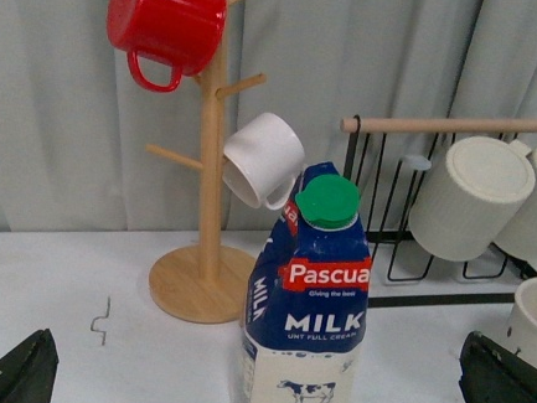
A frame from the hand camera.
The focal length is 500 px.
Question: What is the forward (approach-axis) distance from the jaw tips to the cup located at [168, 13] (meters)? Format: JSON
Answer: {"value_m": 0.297}

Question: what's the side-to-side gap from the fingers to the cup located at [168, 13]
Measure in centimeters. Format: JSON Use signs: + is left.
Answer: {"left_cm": 3.4}

